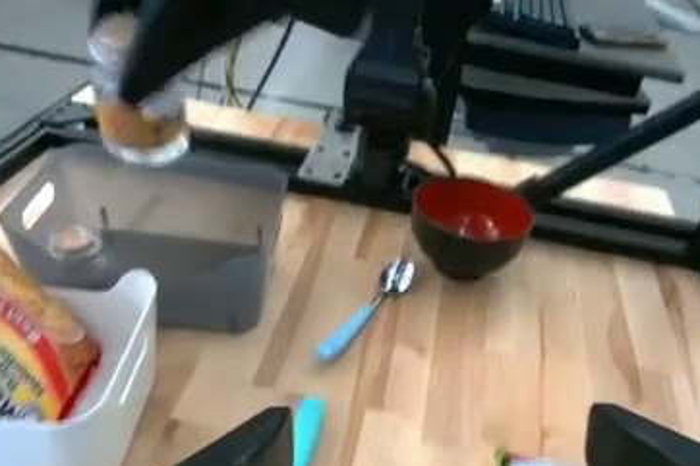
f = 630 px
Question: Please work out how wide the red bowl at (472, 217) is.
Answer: I'd estimate 4.4 in.

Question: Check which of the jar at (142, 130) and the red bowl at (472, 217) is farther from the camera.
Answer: I think the red bowl.

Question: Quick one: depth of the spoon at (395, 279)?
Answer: Approximately 22.5 in.

